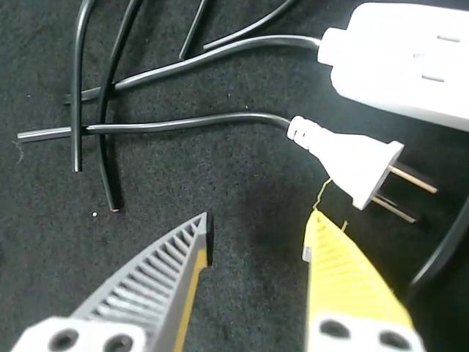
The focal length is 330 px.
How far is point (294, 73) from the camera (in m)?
0.133
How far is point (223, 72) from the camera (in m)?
0.144
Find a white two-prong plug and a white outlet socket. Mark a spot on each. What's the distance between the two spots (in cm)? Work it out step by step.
White two-prong plug: at (352, 160), depth ≈ 11.2 cm
White outlet socket: at (410, 59), depth ≈ 10.2 cm
Gap across the image ≈ 3.4 cm
Depth gap = 11.2 − 10.2 = 1.0 cm
Total distance = √(gap across the image² + depth gap²) = √(3.4² + 1.0²) = 3.5 cm
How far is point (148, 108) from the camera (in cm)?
15.6
